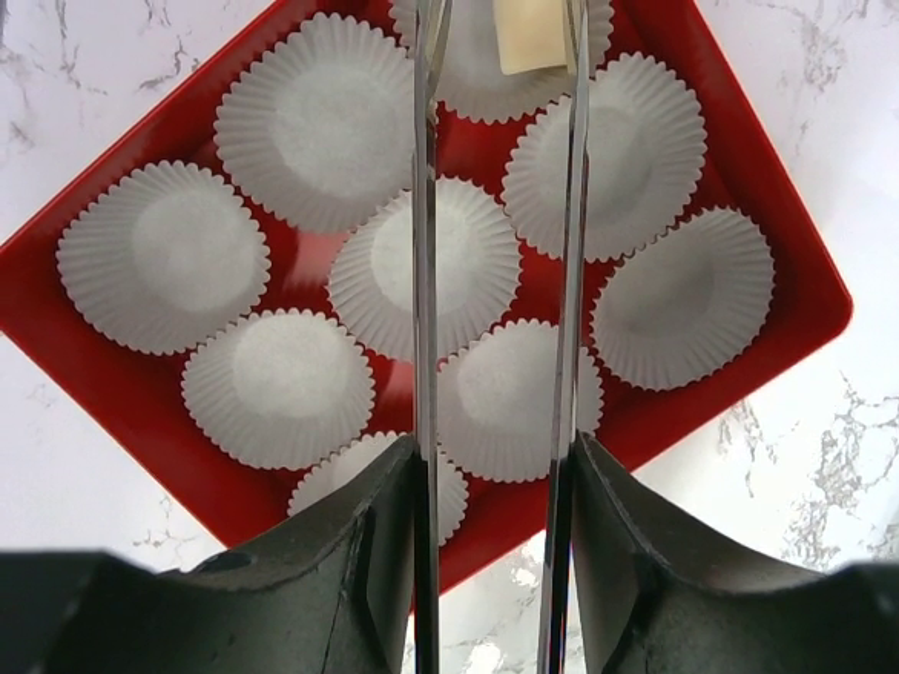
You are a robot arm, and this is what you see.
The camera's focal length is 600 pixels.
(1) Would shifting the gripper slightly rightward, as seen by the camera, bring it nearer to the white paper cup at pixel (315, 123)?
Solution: no
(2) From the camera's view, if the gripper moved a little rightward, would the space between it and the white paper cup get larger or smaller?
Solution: larger
